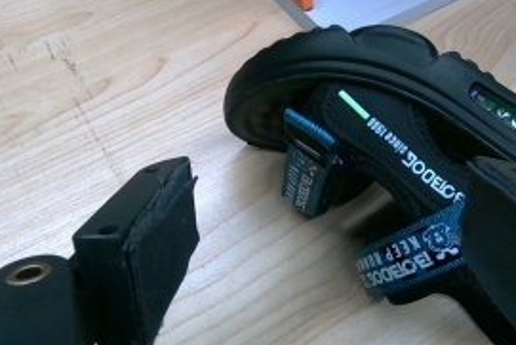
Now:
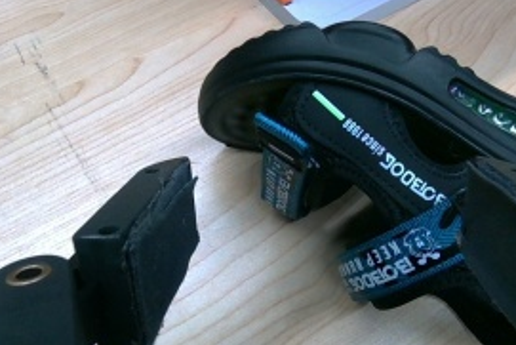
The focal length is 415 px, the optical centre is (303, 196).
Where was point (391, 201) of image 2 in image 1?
[412, 197]
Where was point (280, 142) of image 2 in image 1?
[308, 137]
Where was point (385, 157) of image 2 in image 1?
[407, 155]
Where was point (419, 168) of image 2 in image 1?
[440, 167]
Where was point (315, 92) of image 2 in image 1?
[341, 92]
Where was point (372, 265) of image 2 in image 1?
[391, 260]
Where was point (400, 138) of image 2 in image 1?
[422, 137]
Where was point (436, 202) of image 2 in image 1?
[456, 200]
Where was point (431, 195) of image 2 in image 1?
[450, 193]
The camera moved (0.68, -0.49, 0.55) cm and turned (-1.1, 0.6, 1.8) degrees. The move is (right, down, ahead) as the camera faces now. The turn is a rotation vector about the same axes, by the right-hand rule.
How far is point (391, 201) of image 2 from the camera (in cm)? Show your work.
Match in image 1: (412, 197)
Lens distortion: small
Corrected for the turn = (412, 197) rotated by (1.1, -0.6, -1.8) degrees = (407, 186)
Disparity in x = 407 − 391 = 16 px
Pixels from centre = 407 − 303 = 104 px
Depth = (focal length × move right − pixels from centre × move ahead) / disparity = (415 × 0.68 − 104 × 0.55) / 16 = (282.2 − 57.2) / 16 = 225 / 16 = 14.1 cm
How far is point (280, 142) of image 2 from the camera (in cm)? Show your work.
Match in image 1: (308, 137)
Lens distortion: small
Corrected for the turn = (308, 137) rotated by (1.1, -0.6, -1.8) degrees = (302, 129)
Disparity in x = 302 − 280 = 22 px
Pixels from centre = 302 − 303 = -1 px
Depth = (focal length × move right − pixels from centre × move ahead) / disparity = (415 × 0.68 − (-1) × 0.55) / 22 = (282.2 − (-0.55)) / 22 = 282.75 / 22 = 12.9 cm
